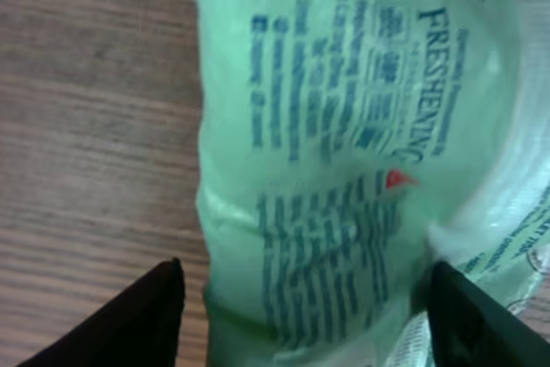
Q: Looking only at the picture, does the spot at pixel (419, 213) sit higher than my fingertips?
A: Yes.
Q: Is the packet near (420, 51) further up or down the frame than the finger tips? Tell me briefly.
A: In the frame, the packet near (420, 51) appears further up.
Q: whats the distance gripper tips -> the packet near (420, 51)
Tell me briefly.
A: The packet near (420, 51) lies roughly 5.5 cm from the fingertips.
